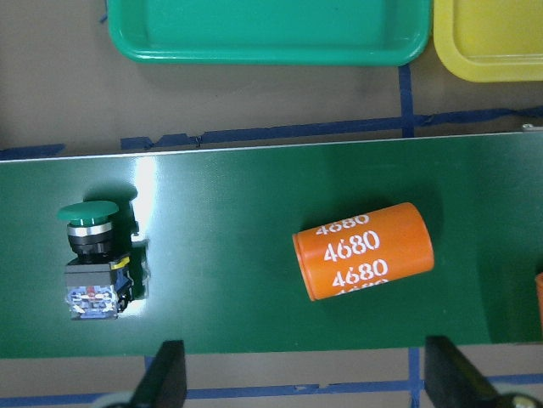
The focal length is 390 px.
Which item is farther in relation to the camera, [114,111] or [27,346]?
[114,111]

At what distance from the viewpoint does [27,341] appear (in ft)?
0.967

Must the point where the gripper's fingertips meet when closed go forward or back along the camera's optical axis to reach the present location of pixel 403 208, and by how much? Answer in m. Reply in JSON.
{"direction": "forward", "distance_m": 0.094}

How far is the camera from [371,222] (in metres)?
0.251

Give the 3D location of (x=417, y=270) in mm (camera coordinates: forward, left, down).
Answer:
(250, -91, 42)

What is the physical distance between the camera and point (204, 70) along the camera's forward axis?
336mm

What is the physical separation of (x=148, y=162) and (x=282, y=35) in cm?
15.4

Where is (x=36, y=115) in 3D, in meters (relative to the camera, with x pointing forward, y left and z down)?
(0.347, 0.208, -0.078)

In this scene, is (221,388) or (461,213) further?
(221,388)

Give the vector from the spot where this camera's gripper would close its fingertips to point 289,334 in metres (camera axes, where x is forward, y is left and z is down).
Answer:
(0.127, 0.000, 0.037)

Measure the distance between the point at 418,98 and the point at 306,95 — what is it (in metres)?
0.094

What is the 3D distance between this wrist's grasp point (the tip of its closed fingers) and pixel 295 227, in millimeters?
128

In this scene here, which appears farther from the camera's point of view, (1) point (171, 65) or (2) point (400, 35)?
(1) point (171, 65)

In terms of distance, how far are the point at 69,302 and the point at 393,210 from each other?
0.224m

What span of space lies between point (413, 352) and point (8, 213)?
353 mm

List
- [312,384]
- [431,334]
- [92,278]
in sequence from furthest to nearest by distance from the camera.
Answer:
[312,384] → [431,334] → [92,278]

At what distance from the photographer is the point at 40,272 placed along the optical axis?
290 mm

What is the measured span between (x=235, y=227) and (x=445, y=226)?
0.485 feet

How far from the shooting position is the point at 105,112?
34.4 cm

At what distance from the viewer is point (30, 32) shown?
338 mm

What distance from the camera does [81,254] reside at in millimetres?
267

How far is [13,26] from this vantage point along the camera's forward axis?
338 millimetres

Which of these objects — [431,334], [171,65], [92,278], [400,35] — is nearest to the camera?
[92,278]

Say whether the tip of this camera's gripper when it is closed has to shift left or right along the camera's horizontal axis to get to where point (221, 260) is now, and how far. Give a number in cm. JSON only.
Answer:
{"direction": "left", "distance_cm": 4.9}

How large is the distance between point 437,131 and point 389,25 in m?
0.096

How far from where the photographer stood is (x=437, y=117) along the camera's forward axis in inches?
13.09

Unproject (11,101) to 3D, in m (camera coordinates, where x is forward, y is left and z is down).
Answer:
(0.346, 0.231, -0.090)
